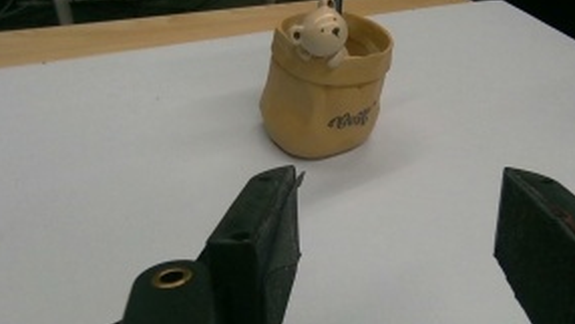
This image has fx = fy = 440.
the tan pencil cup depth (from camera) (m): 0.275
